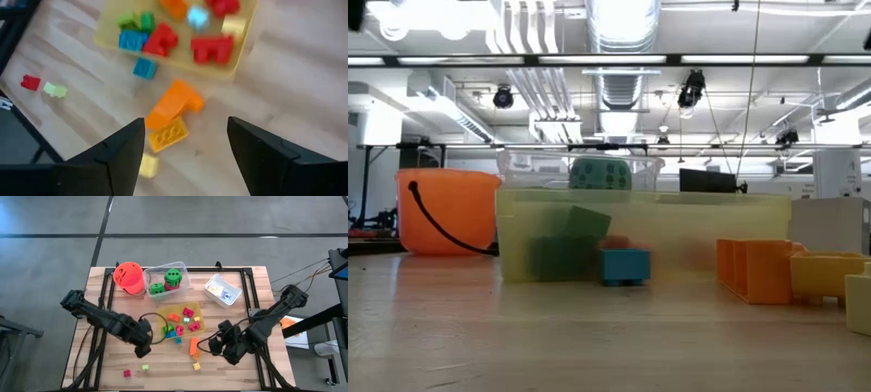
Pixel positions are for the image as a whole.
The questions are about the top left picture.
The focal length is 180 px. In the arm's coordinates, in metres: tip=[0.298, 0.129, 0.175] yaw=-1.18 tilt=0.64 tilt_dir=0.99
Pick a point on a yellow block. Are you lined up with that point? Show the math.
Yellow block: pixel (169, 133)
Going straight down, the gripper lands at: (225, 126)
Error right in the image ≈ -0.086 m
Error up in the image ≈ -0.011 m
Image right, in the arm's axes = (cos(yaw), sin(yaw)) = (cos(-1.18), sin(-1.18)) = (0.381, -0.925)
Image up, in the arm's axes = (-sin(yaw), cos(yaw)) = (0.925, 0.381)
Move = error right · image right + error up · image up = -0.086 · (0.381, -0.925) + (-0.011) · (0.925, 0.381) = (-0.043, 0.075) m
New position = tip + move = (0.298, 0.129) + (-0.043, 0.075) = (0.255, 0.204) m
Distance to move = √((-0.043)² + 0.075²) = 0.086 m
Lined up (within 0.02 m)? 0.086 ≥ 0.02, so no
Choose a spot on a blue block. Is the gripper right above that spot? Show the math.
Blue block: pixel (144, 69)
Going straight down, the gripper lands at: (225, 126)
Error right in the image ≈ -0.134 m
Error up in the image ≈ 0.103 m
Image right, in the arm's axes = (cos(yaw), sin(yaw)) = (cos(-1.18), sin(-1.18)) = (0.381, -0.925)
Image up, in the arm's axes = (-sin(yaw), cos(yaw)) = (0.925, 0.381)
Move = error right · image right + error up · image up = -0.134 · (0.381, -0.925) + 0.103 · (0.925, 0.381) = (0.044, 0.163) m
New position = tip + move = (0.298, 0.129) + (0.044, 0.163) = (0.342, 0.292) m
Distance to move = √(0.044² + 0.163²) = 0.169 m
Lined up (within 0.02 m)? 0.169 ≥ 0.02, so no
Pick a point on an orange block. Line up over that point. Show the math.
Orange block: pixel (174, 103)
Going straight down, the gripper lands at: (225, 126)
Error right in the image ≈ -0.074 m
Error up in the image ≈ 0.036 m
Image right, in the arm's axes = (cos(yaw), sin(yaw)) = (cos(-1.18), sin(-1.18)) = (0.381, -0.925)
Image up, in the arm's axes = (-sin(yaw), cos(yaw)) = (0.925, 0.381)
Move = error right · image right + error up · image up = -0.074 · (0.381, -0.925) + 0.036 · (0.925, 0.381) = (0.005, 0.082) m
New position = tip + move = (0.298, 0.129) + (0.005, 0.082) = (0.303, 0.211) m
Distance to move = √(0.005² + 0.082²) = 0.082 m
Lined up before moving (within 0.02 m)? 0.082 ≥ 0.02, so no
